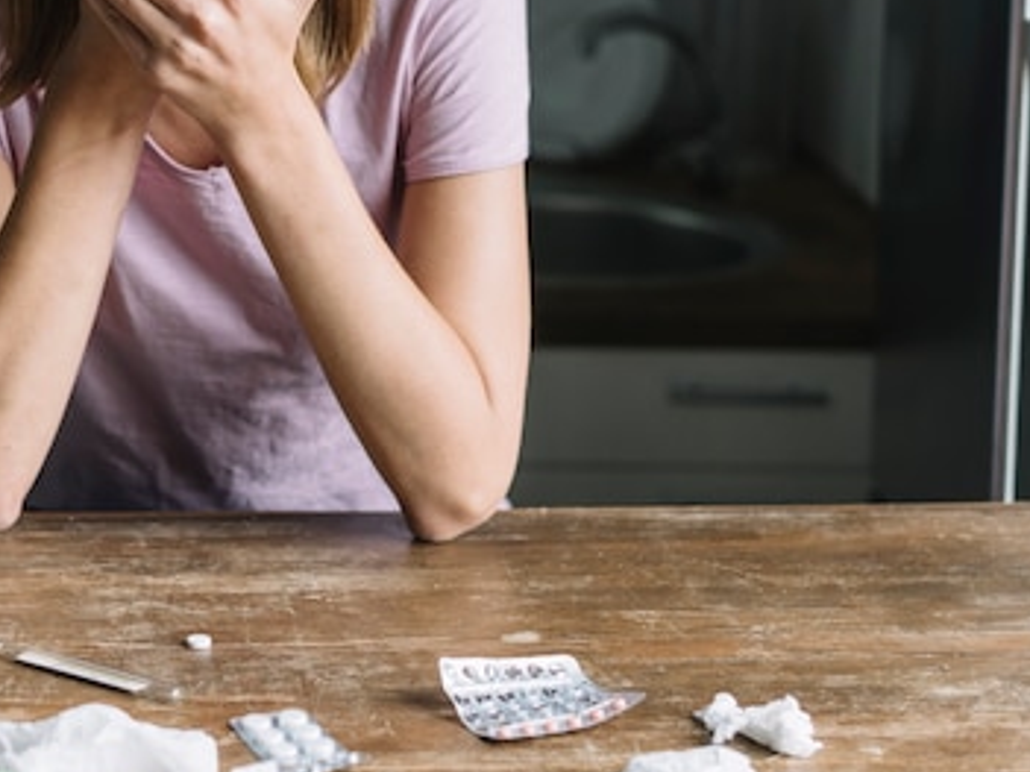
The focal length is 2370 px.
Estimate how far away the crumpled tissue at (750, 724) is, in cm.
119.5
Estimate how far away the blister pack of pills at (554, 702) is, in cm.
123.2
